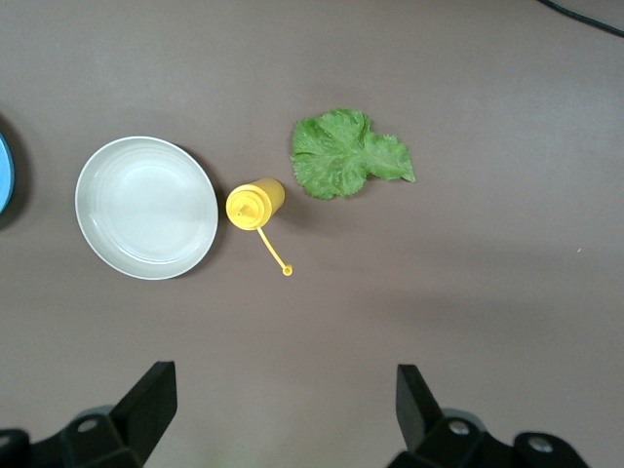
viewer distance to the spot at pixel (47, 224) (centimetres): 54.9
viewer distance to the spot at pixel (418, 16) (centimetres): 46.8
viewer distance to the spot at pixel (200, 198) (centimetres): 52.2
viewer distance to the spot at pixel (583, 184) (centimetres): 50.6
